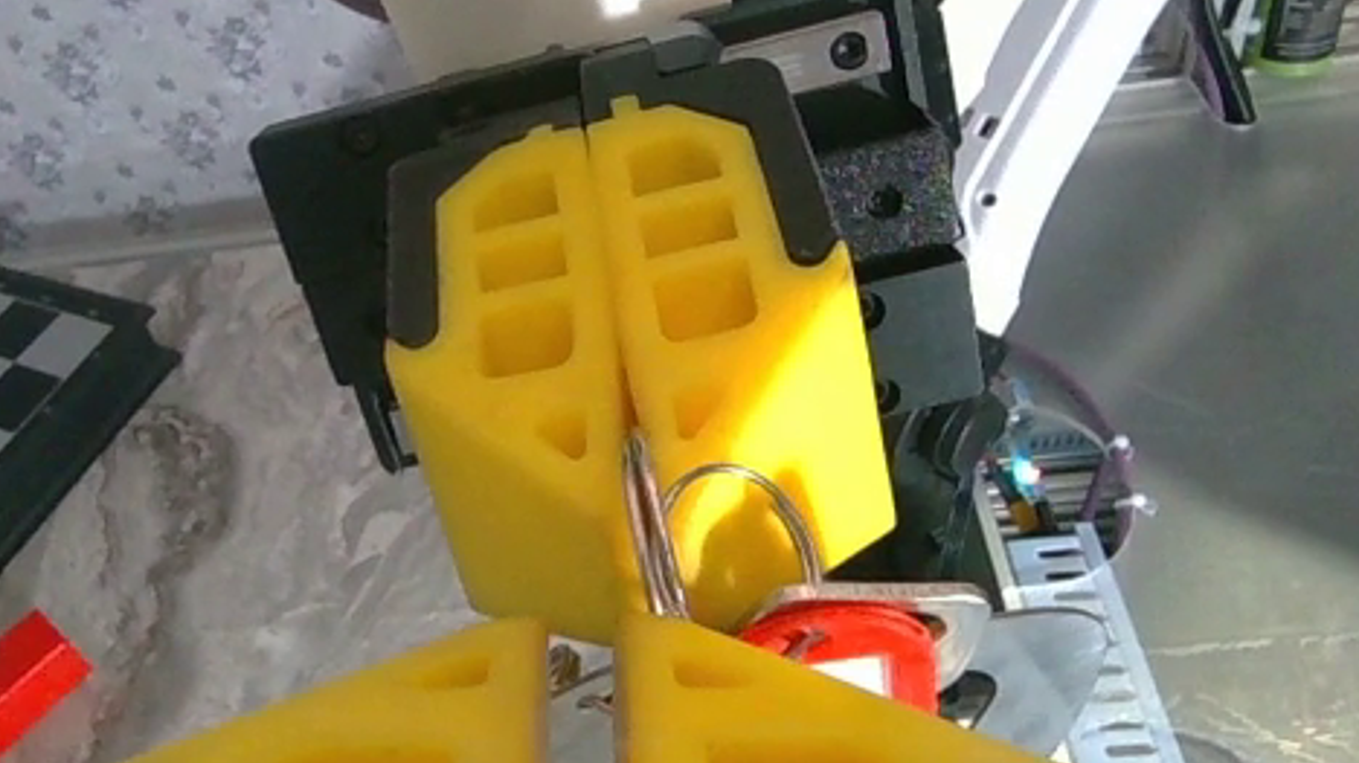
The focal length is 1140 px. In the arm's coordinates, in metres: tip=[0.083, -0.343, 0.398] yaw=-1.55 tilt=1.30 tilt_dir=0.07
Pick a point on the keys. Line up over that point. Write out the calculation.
Keys: pixel (834, 636)
Going straight down, the gripper lands: below the picture
Error right in the picture ~ 0.022 m
Error up in the picture ~ 0.010 m
Picture right, in the arm's axes = (cos(yaw), sin(yaw)) = (cos(-1.55), sin(-1.55)) = (0.021, -1.000)
Picture up, in the arm's axes = (-sin(yaw), cos(yaw)) = (1.000, 0.021)
Move = error right * picture right + error up * picture up = 0.022 * (0.021, -1.000) + 0.010 * (1.000, 0.021) = (0.010, -0.022) m
Target = tip + move = (0.083, -0.343) + (0.010, -0.022) = (0.093, -0.365) m
Distance to move = sqrt(0.010**2 + (-0.022)**2) = 0.024 m
Lined up to begin with (within 0.02 m)? 0.024 >= 0.02, so no
